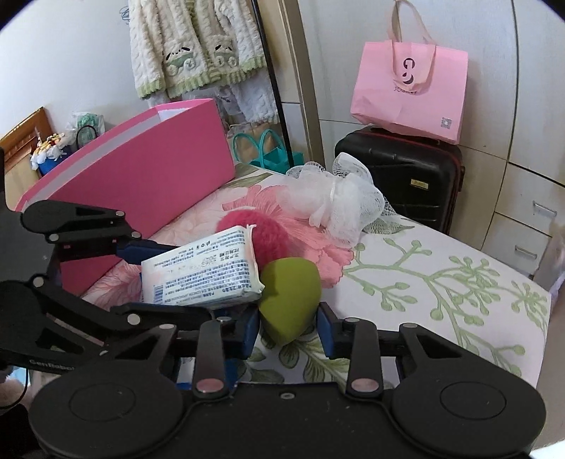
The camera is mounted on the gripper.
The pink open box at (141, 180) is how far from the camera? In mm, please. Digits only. 238
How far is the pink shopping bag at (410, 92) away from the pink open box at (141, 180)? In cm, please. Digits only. 64.0
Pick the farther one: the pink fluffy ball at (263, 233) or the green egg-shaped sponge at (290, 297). pink fluffy ball
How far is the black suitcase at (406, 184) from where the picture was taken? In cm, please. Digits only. 60.8
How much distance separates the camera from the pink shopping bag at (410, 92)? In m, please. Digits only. 0.529
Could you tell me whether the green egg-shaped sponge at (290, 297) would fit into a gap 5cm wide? yes
